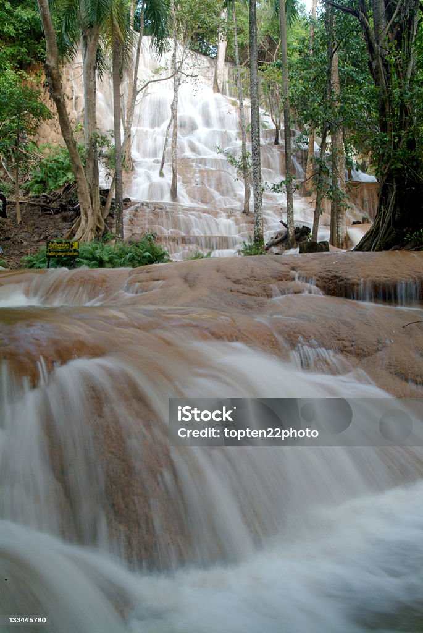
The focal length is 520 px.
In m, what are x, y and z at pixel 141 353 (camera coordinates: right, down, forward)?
(-0.52, 0.28, 3.82)

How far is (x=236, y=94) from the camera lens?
1272 inches

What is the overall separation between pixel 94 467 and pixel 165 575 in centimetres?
68

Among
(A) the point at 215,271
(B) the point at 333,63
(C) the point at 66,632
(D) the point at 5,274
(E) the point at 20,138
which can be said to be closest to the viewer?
(C) the point at 66,632

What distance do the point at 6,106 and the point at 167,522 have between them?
1637cm

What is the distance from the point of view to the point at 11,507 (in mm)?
2613

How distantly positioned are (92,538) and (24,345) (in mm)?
1323

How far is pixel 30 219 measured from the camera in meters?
17.8

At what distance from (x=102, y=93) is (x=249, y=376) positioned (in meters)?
27.6

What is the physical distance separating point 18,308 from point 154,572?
2996 mm

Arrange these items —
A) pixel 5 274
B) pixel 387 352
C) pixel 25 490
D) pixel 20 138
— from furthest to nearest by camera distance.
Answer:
pixel 20 138 > pixel 5 274 > pixel 387 352 > pixel 25 490

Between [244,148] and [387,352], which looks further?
[244,148]

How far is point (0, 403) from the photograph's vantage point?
2.96m

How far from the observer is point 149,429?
10.2 ft

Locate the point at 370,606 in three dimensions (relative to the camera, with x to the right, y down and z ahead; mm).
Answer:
(771, 1409, 2514)

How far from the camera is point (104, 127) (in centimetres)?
2638

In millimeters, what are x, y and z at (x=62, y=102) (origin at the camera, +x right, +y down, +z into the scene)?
(-3351, -4804, 11648)

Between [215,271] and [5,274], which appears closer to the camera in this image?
[215,271]

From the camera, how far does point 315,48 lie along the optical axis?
13.9 m

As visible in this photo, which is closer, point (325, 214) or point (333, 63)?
point (333, 63)

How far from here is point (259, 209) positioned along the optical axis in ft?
41.1

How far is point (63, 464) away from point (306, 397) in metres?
2.06

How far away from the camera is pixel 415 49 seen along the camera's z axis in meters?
8.54
